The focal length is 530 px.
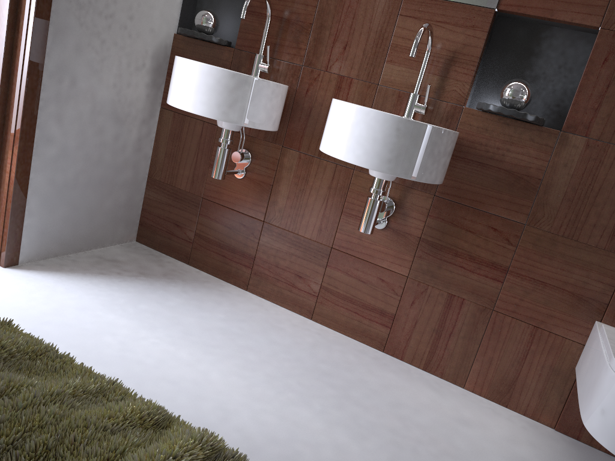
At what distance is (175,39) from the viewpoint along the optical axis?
227 cm

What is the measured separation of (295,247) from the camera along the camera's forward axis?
2148 mm

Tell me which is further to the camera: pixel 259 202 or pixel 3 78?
pixel 259 202

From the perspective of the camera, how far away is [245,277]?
2267mm

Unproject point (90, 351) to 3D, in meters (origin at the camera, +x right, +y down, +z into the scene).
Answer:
(-0.63, 0.35, 1.55)

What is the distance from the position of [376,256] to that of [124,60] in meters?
1.24

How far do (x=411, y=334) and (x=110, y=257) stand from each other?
4.18ft

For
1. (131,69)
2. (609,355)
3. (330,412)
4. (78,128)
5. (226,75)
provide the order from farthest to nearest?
(131,69) > (78,128) > (226,75) > (330,412) > (609,355)

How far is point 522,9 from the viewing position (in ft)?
5.57

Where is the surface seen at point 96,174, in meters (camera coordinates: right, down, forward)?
(-0.85, -0.22, 2.15)

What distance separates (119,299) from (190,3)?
4.25 ft

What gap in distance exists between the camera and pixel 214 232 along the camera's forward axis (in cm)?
231

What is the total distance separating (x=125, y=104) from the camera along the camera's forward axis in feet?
7.08

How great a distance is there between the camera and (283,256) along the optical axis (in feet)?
7.14

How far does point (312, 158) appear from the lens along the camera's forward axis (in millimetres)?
2069

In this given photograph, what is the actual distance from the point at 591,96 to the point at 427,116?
51 cm

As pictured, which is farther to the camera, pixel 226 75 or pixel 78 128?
pixel 78 128

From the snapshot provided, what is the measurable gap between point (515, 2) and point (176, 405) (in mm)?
1595

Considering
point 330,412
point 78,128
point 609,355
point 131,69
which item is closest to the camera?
point 609,355

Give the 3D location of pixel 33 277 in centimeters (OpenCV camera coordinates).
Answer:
(-98, 17, 190)

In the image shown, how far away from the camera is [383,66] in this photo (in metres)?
1.91

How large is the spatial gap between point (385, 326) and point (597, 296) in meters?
0.72

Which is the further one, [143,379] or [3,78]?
[3,78]
